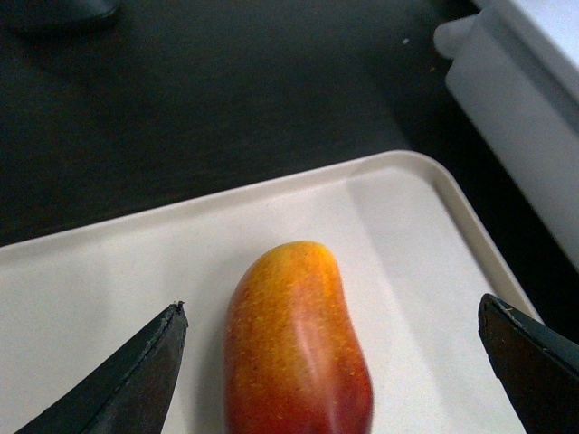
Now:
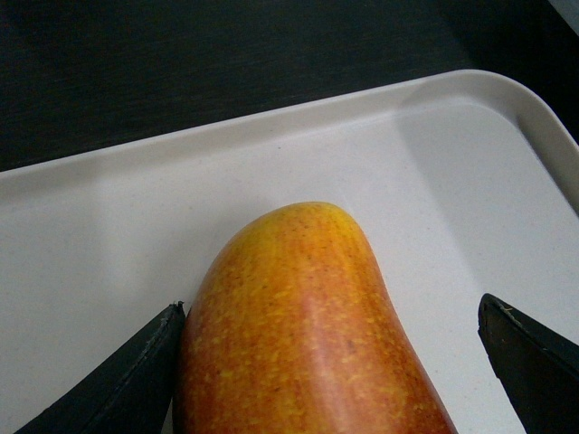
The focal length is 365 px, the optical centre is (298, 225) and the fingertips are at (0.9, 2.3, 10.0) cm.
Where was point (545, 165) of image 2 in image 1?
[450, 214]
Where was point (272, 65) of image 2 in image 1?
[265, 147]
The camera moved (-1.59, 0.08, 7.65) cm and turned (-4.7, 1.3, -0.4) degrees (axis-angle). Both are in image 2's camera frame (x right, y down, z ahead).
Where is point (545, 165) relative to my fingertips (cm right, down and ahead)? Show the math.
Same point in image 1: (450, 214)
Lens distortion: small
Without the rotation = (450, 214) rotated by (4.7, -1.3, 0.4) degrees = (441, 185)
Parallax in x = 441 - 545 = -104 px
Pixels from centre = 441 - 298 = 143 px
Depth = (focal length · move right - pixels from centre · move ahead) / parallax = (365 · (-1.59) - 143 · 7.65) / (-104) = (-580.35 - 1093.95) / (-104) = -1674.3 / (-104) = 16.1 cm
Right of the camera ≈ 11.1 cm
Down from the camera ≈ -2.7 cm
From the fingertips = (right, down, depth) - fingertips = (11.1, -2.7, 16.1) - (0.9, 2.3, 10.0) = (10.2, -5.0, 6.1) cm
If I closed now, would that point be between the fingertips? no
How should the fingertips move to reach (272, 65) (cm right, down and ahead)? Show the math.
Same point in image 1: (265, 147)
Lens distortion: small
Without the rotation = (265, 147) rotated by (4.7, -1.3, 0.4) degrees = (256, 115)
Parallax in y = 115 - 65 = 50 px
Pixels from centre = 115 - 225 = -110 px
Depth = (focal length · move down - pixels from centre · move ahead) / parallax = (365 · 0.08 - (-110) · 7.65) / 50 = (29.2 - (-841.5)) / 50 = 870.7 / 50 = 17.4 cm
Right of the camera = (x - centre x) · depth / focal length = (272 - 298) · 17.4 / 365 = -1.2 cm
Down from the camera = (y - centre y) · depth / focal length = (65 - 225) · 17.4 / 365 = -7.6 cm
From the fingertips = (right, down, depth) - fingertips = (-1.2, -7.6, 17.4) - (0.9, 2.3, 10.0) = (-2.1, -9.9, 7.4) cm
If I closed now, would that point be between the fingertips? no
